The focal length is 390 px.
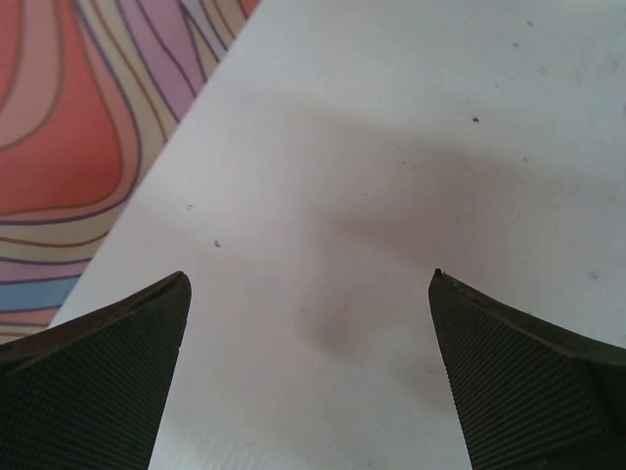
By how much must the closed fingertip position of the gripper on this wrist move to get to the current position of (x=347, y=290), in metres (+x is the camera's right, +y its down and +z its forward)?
(0.021, 0.012, 0.060)

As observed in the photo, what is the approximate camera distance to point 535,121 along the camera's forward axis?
20.4 cm

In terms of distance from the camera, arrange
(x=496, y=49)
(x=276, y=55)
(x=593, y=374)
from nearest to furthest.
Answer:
(x=593, y=374) → (x=496, y=49) → (x=276, y=55)

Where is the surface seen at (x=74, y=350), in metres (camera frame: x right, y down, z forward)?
(-0.049, 0.023, 0.077)

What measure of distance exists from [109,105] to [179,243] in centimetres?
13.8

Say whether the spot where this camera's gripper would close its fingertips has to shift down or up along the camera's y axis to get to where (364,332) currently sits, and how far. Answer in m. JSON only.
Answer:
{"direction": "down", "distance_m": 0.033}

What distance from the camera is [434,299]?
144mm

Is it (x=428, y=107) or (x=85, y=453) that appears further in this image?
(x=428, y=107)

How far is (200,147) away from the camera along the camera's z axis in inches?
11.31

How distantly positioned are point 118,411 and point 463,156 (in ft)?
0.64

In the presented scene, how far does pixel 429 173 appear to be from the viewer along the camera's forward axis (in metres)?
0.21

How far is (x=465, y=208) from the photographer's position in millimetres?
202

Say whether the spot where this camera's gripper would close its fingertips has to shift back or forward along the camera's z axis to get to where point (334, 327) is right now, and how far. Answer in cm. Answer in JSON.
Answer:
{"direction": "forward", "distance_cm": 5.6}

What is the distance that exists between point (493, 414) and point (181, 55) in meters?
0.36

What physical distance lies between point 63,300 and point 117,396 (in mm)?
307

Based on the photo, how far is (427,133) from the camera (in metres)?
0.22

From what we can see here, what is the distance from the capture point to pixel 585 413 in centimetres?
6.6

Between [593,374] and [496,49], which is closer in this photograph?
[593,374]

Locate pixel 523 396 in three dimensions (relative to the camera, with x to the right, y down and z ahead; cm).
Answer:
(4.7, 3.6, 8.4)

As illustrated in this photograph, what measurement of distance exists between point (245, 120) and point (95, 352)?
0.22m

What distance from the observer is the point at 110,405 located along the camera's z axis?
9.0cm

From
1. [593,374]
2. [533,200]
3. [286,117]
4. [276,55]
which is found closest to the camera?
[593,374]

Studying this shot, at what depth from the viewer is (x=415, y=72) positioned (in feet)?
0.79

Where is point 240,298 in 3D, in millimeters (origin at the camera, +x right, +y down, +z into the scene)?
(-44, 38, 232)

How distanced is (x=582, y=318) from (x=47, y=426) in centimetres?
19.4

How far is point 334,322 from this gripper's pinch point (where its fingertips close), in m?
0.07

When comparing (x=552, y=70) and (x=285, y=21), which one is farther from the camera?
(x=285, y=21)
